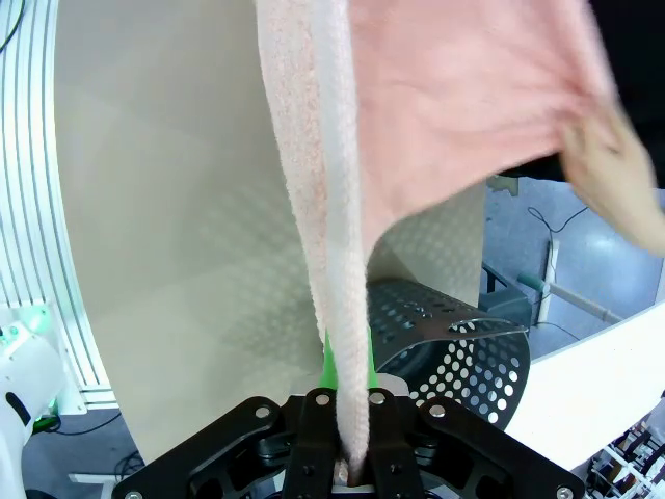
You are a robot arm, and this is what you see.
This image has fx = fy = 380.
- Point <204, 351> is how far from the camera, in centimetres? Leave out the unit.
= 49.3
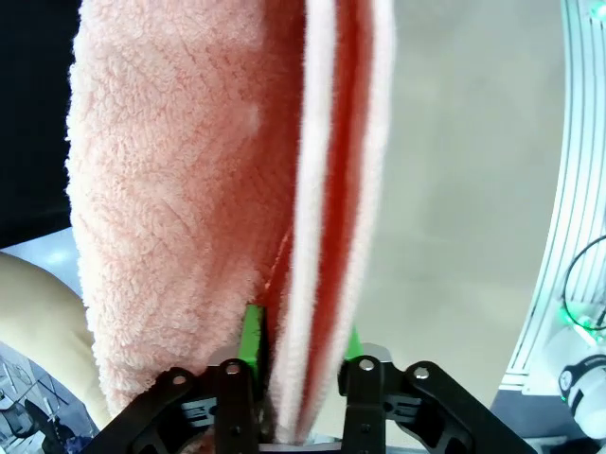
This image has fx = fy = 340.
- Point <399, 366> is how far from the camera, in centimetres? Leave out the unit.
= 53.0
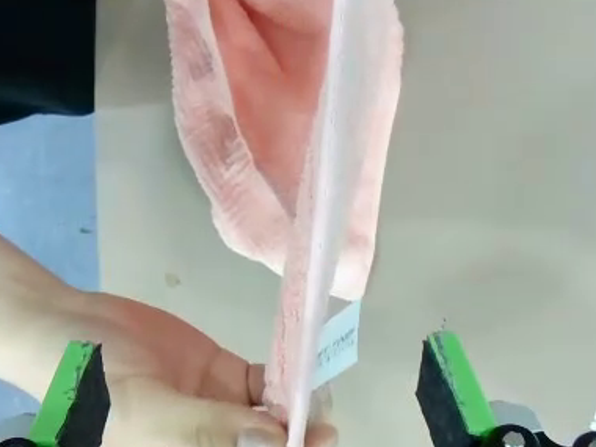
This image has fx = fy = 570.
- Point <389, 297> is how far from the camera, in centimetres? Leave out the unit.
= 57.3
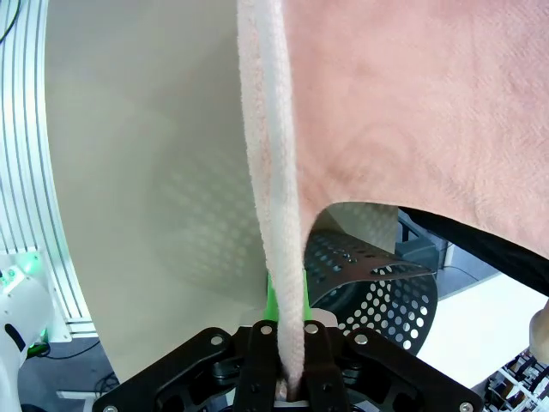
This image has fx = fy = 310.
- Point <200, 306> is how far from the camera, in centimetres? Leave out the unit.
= 51.8
